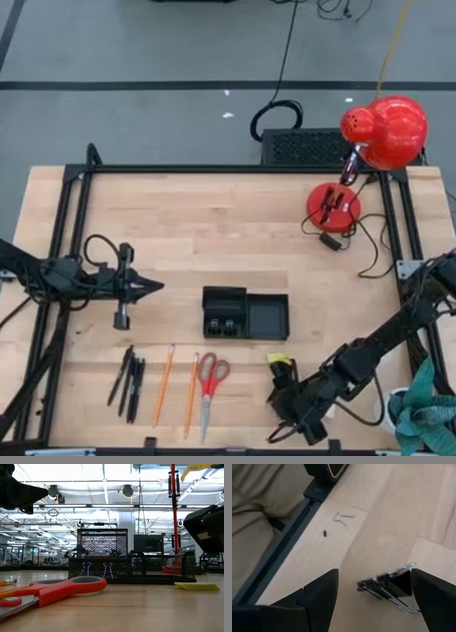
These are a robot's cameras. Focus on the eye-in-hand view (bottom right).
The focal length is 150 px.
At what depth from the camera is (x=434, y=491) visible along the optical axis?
0.440 feet

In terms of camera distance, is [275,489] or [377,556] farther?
[275,489]

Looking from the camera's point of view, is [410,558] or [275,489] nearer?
[410,558]

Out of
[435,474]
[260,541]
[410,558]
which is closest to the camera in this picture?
[410,558]

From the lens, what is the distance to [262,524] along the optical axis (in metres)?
0.459

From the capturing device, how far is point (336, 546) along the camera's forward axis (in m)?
0.130

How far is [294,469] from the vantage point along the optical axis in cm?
46.2

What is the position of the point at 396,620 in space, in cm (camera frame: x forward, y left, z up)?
(10.1, -3.6, -5.0)

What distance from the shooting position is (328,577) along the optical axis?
0.291ft

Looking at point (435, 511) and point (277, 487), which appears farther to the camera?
point (277, 487)

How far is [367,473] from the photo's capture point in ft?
0.507

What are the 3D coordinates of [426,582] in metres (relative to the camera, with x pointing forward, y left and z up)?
(0.078, -0.044, -0.019)

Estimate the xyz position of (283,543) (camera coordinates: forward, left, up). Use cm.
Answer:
(13.9, 5.2, 0.3)

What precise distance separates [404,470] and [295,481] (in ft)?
1.296

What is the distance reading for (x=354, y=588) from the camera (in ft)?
0.375

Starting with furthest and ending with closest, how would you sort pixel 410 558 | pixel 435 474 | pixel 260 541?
pixel 260 541 → pixel 435 474 → pixel 410 558

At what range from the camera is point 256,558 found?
1.359 ft

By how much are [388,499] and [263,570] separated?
12.5 centimetres

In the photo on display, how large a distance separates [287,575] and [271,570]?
0.015m

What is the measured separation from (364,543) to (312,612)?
0.076 metres

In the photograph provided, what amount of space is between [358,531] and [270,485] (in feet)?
1.377

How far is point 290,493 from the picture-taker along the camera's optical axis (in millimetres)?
470
